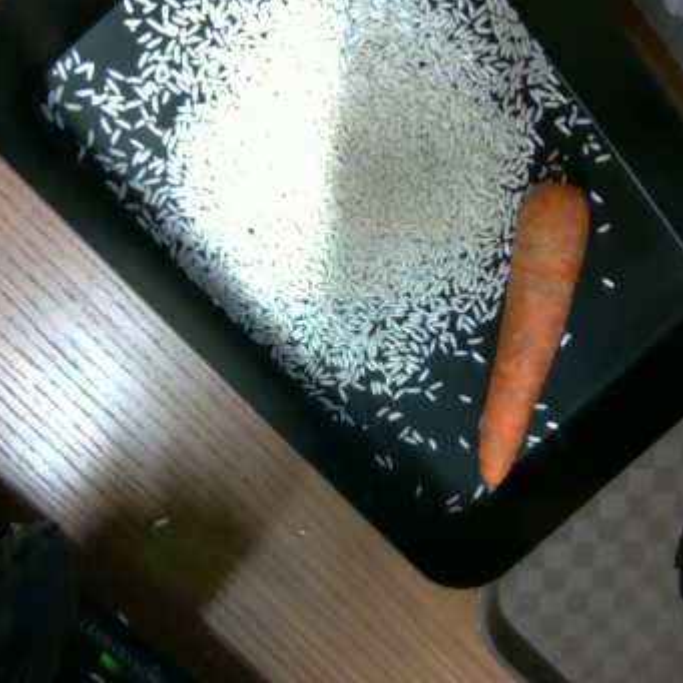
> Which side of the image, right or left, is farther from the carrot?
left
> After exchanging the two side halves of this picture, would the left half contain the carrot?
yes
